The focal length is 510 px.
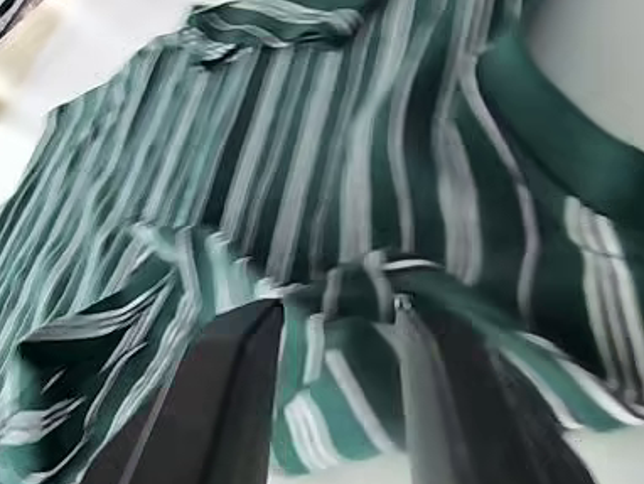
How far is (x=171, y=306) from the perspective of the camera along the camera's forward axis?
21.2cm

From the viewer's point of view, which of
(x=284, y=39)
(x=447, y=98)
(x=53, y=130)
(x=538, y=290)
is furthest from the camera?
(x=53, y=130)

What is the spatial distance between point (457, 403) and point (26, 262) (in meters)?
0.356

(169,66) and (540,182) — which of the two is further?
(169,66)

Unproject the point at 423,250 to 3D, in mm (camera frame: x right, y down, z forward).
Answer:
(30, 3, 152)

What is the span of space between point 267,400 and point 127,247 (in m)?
0.209

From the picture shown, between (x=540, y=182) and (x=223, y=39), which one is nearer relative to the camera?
(x=540, y=182)

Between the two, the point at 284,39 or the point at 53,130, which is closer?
the point at 284,39

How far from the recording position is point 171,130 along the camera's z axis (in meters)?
0.309

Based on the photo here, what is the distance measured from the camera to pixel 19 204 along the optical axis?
412 mm

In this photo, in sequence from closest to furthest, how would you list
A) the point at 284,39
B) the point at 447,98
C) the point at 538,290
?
the point at 538,290, the point at 447,98, the point at 284,39

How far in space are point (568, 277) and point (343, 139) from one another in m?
0.109

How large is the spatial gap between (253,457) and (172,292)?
15.4 cm

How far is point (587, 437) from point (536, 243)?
4.8cm

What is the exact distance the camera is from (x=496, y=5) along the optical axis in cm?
18.9

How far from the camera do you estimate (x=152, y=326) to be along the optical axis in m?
0.212

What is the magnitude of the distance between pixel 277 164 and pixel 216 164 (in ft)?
0.144

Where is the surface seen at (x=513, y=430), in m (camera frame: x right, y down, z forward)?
(0.023, 0.023, 0.060)

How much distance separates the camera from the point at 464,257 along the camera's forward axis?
0.143 m

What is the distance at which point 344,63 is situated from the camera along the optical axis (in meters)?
0.239

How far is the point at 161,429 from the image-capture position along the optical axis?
0.061m

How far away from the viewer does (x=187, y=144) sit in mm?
287

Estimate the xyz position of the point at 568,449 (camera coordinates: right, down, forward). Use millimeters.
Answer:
(29, 25, 60)
